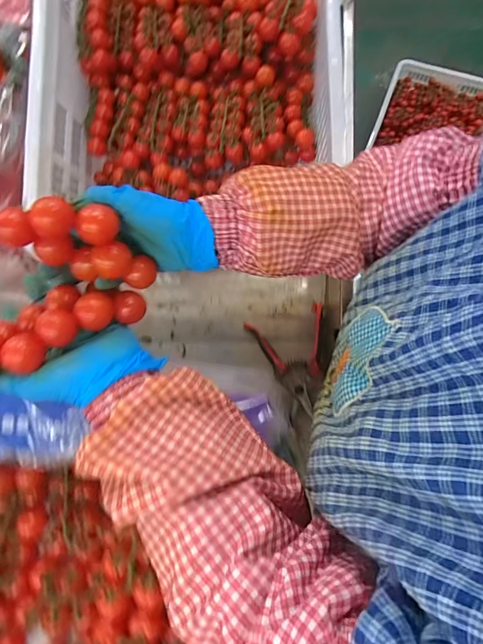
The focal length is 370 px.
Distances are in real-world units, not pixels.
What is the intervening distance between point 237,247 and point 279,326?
303 mm

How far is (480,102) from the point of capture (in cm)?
140.0

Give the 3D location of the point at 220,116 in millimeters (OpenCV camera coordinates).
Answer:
(-32, -325, 563)

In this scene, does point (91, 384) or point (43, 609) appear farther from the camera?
point (43, 609)

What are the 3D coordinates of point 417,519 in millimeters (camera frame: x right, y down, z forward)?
(82, 90, 180)

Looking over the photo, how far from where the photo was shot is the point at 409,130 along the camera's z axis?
1.441 meters

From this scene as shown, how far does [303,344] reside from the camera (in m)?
0.585

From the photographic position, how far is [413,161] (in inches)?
11.20

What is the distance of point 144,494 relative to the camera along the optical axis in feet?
0.795

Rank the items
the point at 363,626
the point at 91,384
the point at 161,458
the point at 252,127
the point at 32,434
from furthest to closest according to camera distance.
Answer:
1. the point at 252,127
2. the point at 32,434
3. the point at 91,384
4. the point at 161,458
5. the point at 363,626

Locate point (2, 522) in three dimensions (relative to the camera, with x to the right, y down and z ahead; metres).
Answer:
(-0.240, 0.199, 0.406)

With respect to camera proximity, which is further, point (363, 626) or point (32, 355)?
point (32, 355)

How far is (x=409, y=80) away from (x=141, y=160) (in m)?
1.455

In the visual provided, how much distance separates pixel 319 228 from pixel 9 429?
33.1 cm

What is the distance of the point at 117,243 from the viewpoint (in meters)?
0.283

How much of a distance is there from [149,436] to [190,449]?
2.9 centimetres

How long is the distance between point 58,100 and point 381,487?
2.006 ft

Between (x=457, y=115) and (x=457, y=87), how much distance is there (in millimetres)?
138

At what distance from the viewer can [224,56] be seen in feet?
1.797

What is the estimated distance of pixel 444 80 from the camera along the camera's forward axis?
145.7 cm

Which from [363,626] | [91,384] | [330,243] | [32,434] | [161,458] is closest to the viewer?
[363,626]

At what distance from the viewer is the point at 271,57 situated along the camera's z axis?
55.1 centimetres
